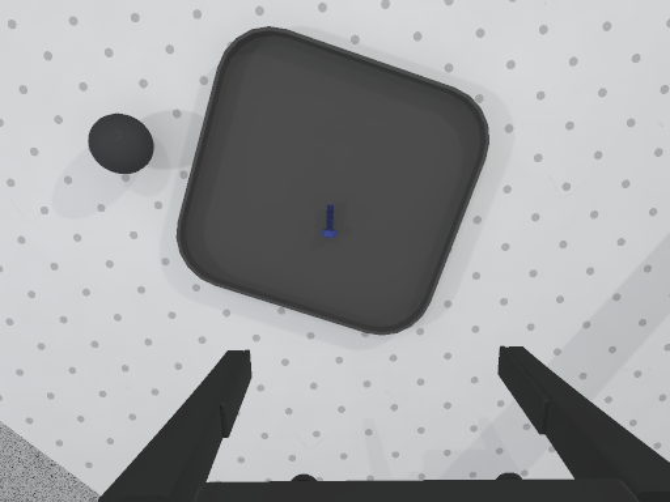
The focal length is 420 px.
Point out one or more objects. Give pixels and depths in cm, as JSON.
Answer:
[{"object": "tray", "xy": [319, 152], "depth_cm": 32.7}, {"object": "bolt", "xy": [330, 225], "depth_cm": 32.9}, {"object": "ball", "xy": [121, 144], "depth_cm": 29.0}]

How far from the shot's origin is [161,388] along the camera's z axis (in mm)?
369

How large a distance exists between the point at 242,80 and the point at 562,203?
265 mm

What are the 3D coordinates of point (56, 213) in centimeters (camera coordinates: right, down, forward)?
(-22.4, -3.0, 34.1)

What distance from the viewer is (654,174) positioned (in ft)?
1.08

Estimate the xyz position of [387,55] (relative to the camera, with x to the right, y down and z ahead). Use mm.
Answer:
(40, -146, 316)

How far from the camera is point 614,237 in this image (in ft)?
1.11

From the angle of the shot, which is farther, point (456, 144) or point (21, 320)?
point (21, 320)

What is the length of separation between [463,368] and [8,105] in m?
0.42

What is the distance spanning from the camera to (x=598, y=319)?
0.35 metres

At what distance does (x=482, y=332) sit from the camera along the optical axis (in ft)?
1.17

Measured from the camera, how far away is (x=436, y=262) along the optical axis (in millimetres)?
342

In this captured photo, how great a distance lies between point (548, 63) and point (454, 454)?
13.04 inches

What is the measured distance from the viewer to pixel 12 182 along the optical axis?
336 millimetres

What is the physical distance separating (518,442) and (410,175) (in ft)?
0.84

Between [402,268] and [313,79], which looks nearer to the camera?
[313,79]

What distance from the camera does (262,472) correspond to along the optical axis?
0.38 m
